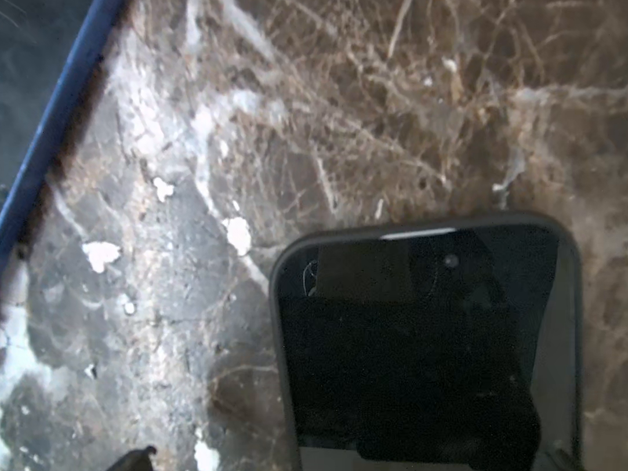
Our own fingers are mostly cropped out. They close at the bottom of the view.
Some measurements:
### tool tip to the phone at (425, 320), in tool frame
right by 24 millimetres, up by 24 millimetres and forward by 23 millimetres

